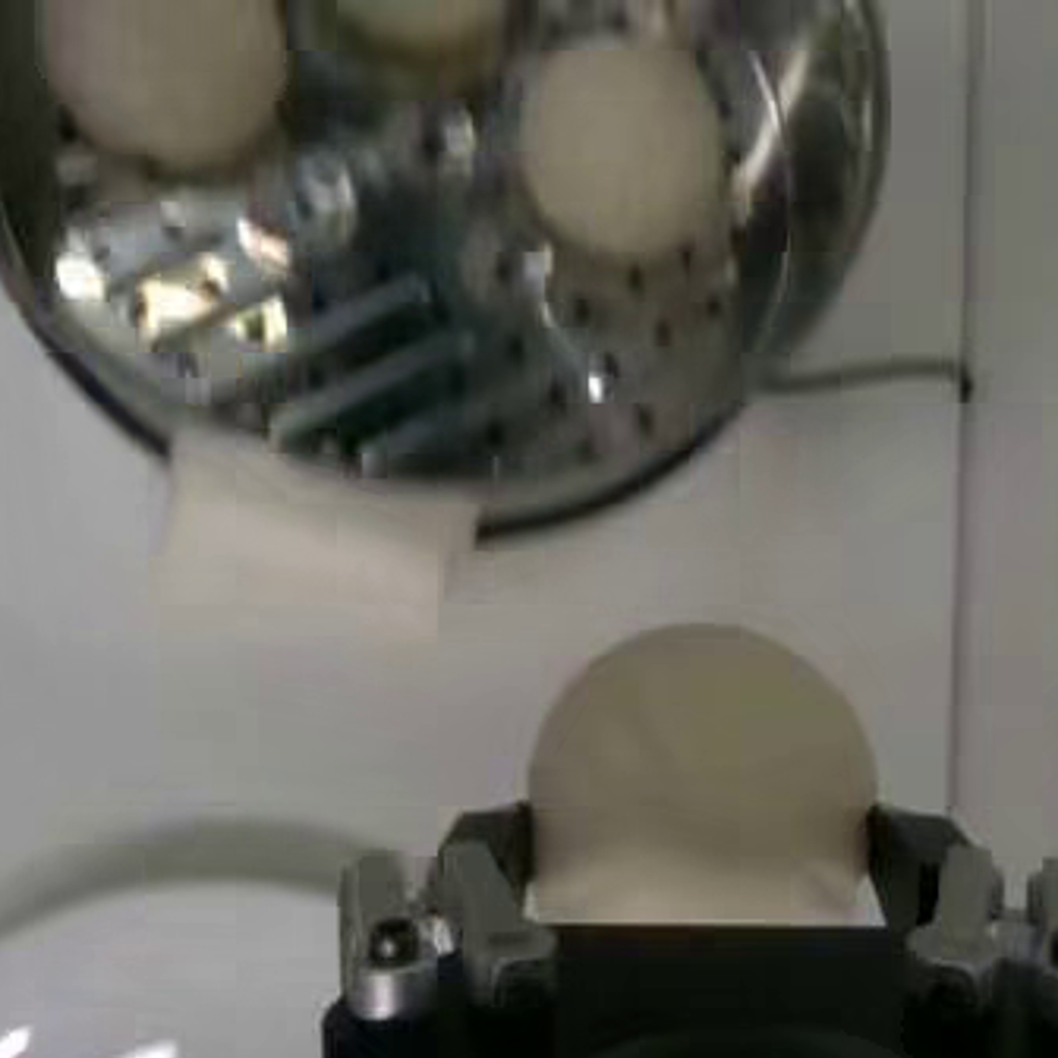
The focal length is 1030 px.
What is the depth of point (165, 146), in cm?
33.6
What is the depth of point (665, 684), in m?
0.23
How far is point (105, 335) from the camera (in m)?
0.33
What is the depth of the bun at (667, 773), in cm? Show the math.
Actual span ~ 7.8 cm
Endpoints: (530, 773), (876, 773)
Apparent span = 876 - 530 = 346 px
Depth = focal length * actual span / apparent span = 1030 * 7.8 / 346 = 23.2 cm
